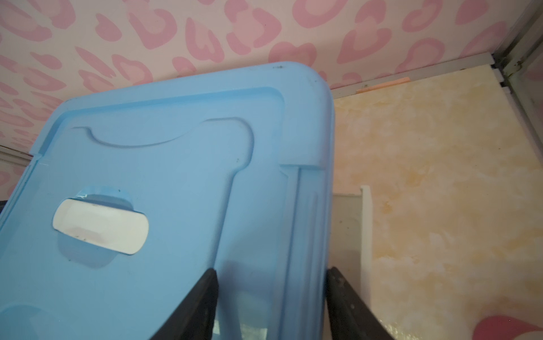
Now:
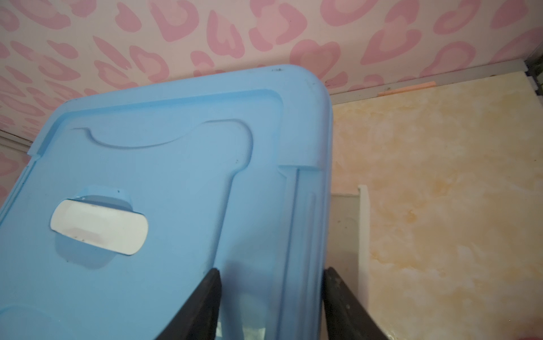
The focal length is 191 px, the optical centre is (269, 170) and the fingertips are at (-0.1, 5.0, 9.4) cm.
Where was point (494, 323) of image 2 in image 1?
[462, 304]
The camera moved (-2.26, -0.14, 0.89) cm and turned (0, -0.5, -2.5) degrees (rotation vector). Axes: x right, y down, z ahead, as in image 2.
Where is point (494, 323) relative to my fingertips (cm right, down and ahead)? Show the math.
Match in image 1: (462, 304)
Lens distortion: small
Corrected for the turn = (462, 304) rotated by (0, 0.5, 2.5) degrees = (459, 314)
Shift in x = 459 − 494 = -35 px
Pixels from centre = 459 − 269 = 190 px
Depth = (focal length × move right − pixels from centre × move ahead) ÷ shift = (191 × (-2.26) − 190 × 0.89) ÷ (-35) = (-431.66 − 169.1) ÷ (-35) = -600.76 ÷ (-35) = 17.2 cm
Right of the camera ≈ 20.4 cm
Down from the camera ≈ 13.0 cm
From the fingertips = (right, down, depth) − fingertips = (20.4, 13.0, 17.2) − (-0.1, 5.0, 9.4) = (20.5, 8.0, 7.8) cm
Between the fingers? no
